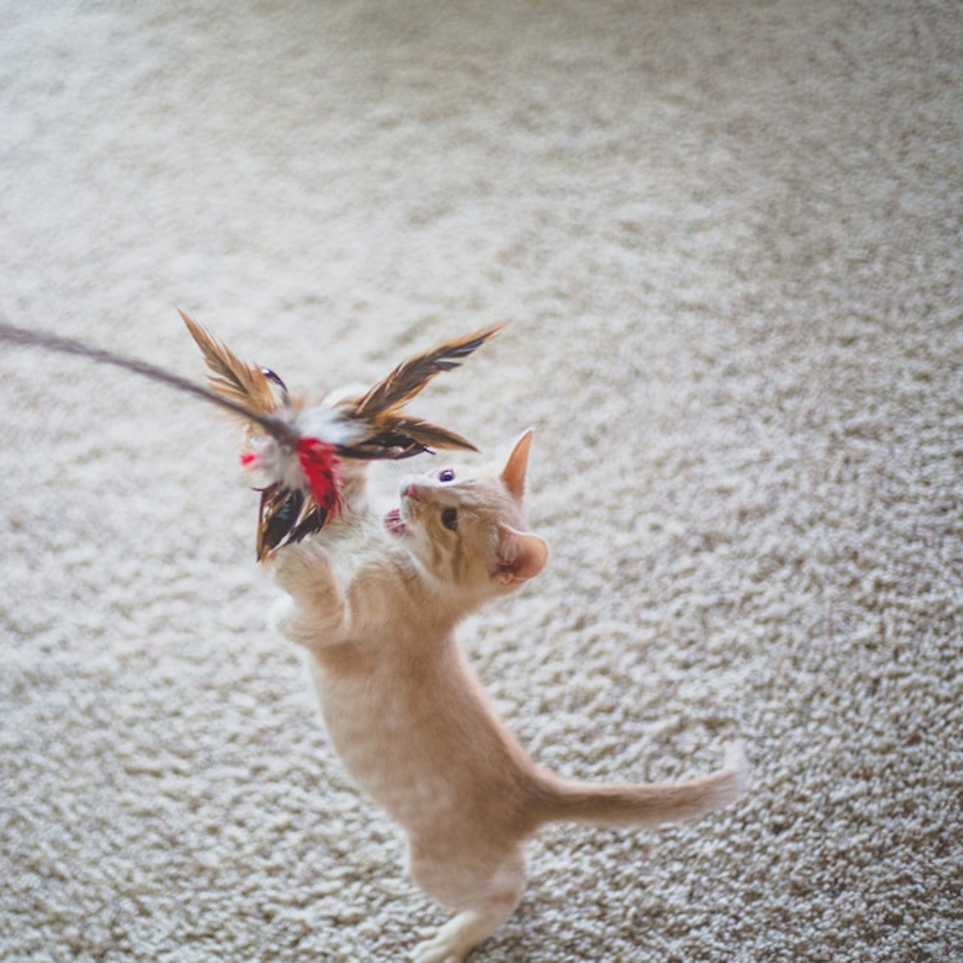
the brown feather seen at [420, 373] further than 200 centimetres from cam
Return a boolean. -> False
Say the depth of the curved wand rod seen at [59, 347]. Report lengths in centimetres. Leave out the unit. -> 59.7
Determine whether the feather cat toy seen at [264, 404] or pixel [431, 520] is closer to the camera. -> feather cat toy seen at [264, 404]
